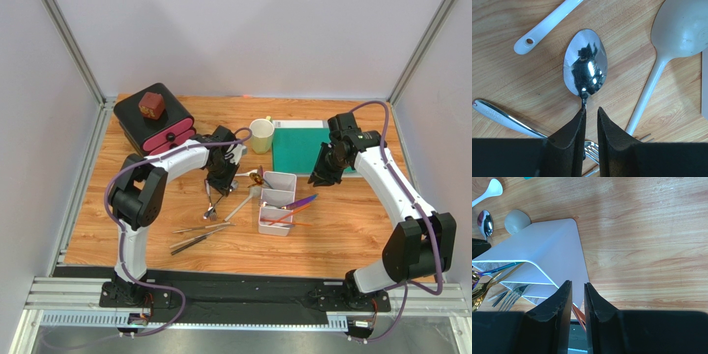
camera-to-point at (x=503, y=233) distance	31.6 cm
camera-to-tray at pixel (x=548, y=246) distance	18.2 cm
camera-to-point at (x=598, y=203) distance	23.8 cm
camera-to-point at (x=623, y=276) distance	30.1 cm
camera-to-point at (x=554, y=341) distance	5.8 cm
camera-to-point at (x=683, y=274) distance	26.9 cm
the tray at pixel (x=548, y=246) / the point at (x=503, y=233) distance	19.2 cm
